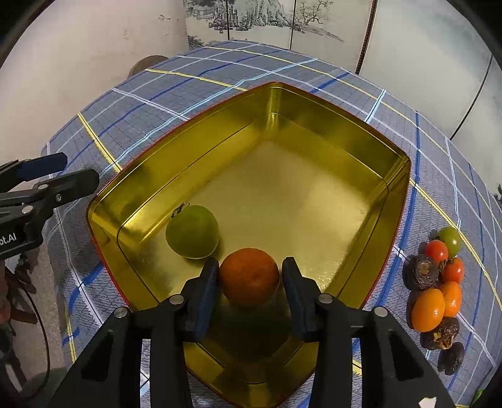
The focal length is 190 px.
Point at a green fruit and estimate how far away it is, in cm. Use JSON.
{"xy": [192, 231], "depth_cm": 11.8}
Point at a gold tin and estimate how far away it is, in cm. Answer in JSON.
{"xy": [392, 185], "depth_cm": 15.8}
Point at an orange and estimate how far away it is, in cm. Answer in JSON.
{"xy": [249, 276], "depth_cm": 10.1}
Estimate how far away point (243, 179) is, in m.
0.174
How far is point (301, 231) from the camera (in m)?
0.151
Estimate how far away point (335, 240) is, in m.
0.148
